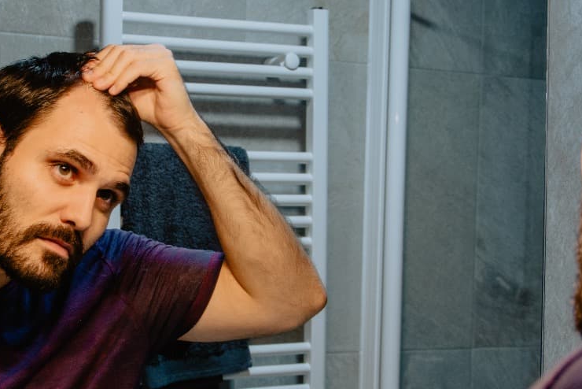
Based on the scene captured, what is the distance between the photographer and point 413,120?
138 cm

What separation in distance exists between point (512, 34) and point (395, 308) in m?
0.44

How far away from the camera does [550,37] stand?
1534 millimetres

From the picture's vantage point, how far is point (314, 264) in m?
1.29

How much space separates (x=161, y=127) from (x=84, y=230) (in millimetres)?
157

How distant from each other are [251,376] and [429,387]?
0.94 ft

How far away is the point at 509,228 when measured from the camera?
146 centimetres

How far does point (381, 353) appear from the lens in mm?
1350

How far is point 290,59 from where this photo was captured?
4.17 ft

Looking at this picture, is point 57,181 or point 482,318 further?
point 482,318

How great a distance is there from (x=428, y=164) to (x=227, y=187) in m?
0.32

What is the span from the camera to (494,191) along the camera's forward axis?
4.76 feet

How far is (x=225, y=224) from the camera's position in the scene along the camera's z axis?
1.21 m

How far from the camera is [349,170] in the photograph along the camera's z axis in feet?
4.34

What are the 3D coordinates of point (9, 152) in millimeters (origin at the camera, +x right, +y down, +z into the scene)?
(-314, -47, 1091)

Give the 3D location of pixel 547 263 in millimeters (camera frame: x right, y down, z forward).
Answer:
(380, 103, 1518)

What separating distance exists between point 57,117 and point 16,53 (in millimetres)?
86

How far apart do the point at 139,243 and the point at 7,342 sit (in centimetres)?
19

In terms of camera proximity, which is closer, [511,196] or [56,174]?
[56,174]

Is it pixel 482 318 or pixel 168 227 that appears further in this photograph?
pixel 482 318

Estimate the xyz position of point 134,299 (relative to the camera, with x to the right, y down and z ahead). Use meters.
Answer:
(-0.19, 0.13, 1.17)
